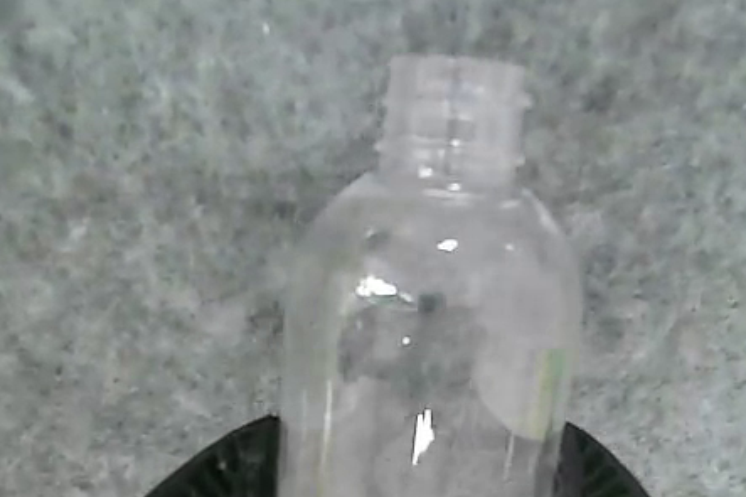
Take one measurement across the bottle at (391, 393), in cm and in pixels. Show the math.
Real size: about 4.8 cm
Endpoints: (284, 385), (562, 406)
Size in the image = sqrt((562 - 284)^2 + (406 - 385)^2) = 279 px
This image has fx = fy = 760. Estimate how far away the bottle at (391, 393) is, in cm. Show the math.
Distance from the camera = focal length * real size / size in the image = 760 * 4.8 / 279 = 13.1 cm
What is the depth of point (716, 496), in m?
0.16
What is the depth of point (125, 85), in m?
0.12
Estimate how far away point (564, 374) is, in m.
0.14
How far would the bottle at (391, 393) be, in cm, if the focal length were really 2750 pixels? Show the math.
Distance from the camera = focal length * real size / size in the image = 2750 * 4.8 / 279 = 47.3 cm
